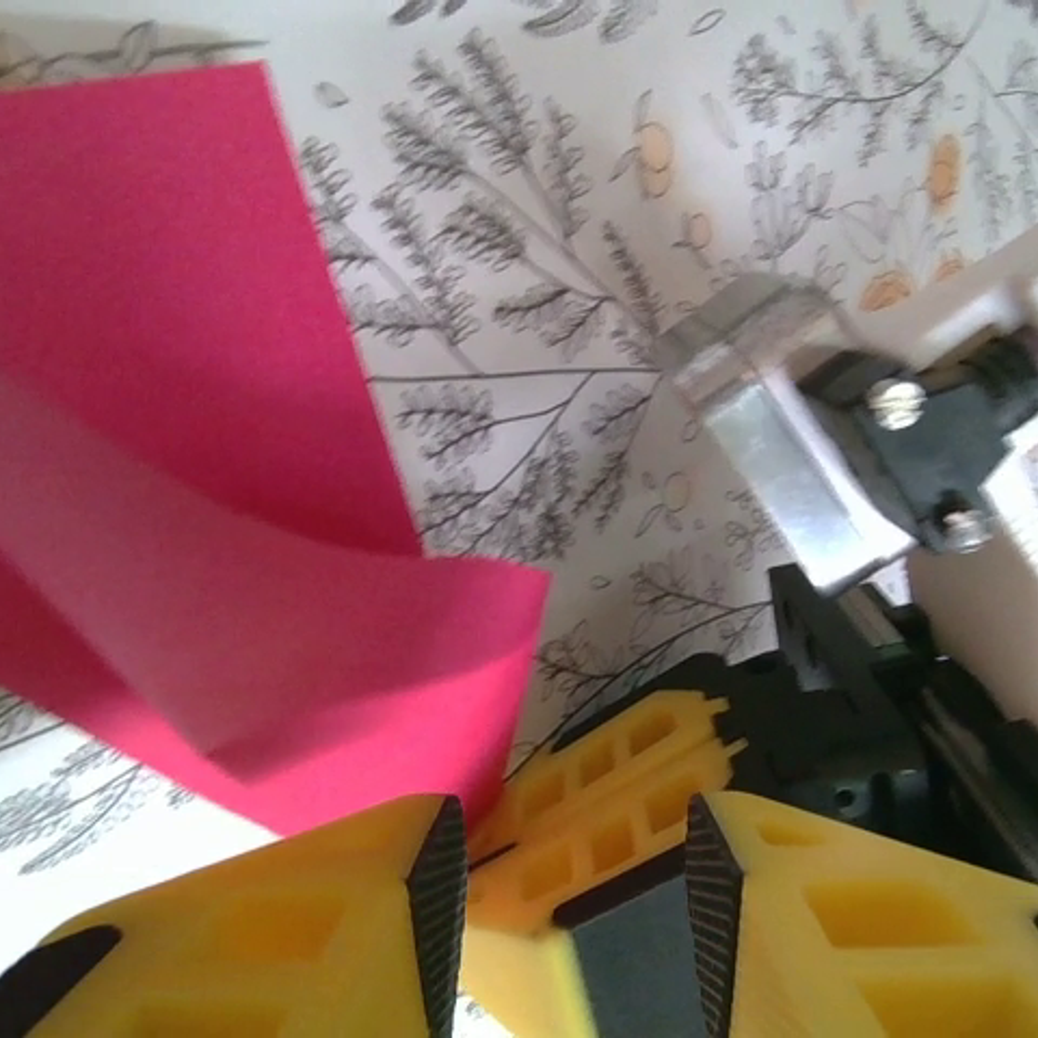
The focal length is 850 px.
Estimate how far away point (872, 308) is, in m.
0.229
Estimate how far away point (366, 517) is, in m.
0.132
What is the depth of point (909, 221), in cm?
23.6
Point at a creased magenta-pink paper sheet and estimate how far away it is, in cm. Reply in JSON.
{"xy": [132, 502], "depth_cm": 10.8}
